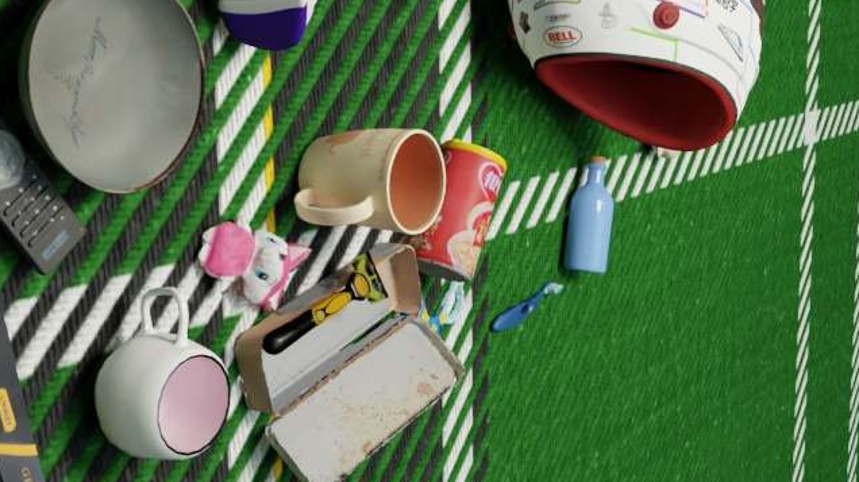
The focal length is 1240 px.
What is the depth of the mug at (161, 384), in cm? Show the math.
Edges: (161, 287), (161, 459)
Real size across the line of sight: about 12.3 cm
Size in pixels = 459 - 287 = 172 px
Depth = focal length * real size / size in pixels = 1240 * 12.3 / 172 = 88.7 cm
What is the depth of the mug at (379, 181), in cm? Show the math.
Edges: (297, 181), (446, 181)
Real size across the line of sight: about 12.2 cm
Size in pixels = 446 - 297 = 149 px
Depth = focal length * real size / size in pixels = 1240 * 12.2 / 149 = 101.5 cm
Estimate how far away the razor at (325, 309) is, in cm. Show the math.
Edges: (262, 343), (382, 280)
Real size across the line of sight: about 11.1 cm
Size in pixels = sqrt((382 - 262)^2 + (343 - 280)^2) = 136 px
Depth = focal length * real size / size in pixels = 1240 * 11.1 / 136 = 101.2 cm
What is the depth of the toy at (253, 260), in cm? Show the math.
Edges: (202, 234), (294, 270)
Real size across the line of sight: about 7.8 cm
Size in pixels = sqrt((294 - 202)^2 + (270 - 234)^2) = 99 px
Depth = focal length * real size / size in pixels = 1240 * 7.8 / 99 = 97.7 cm
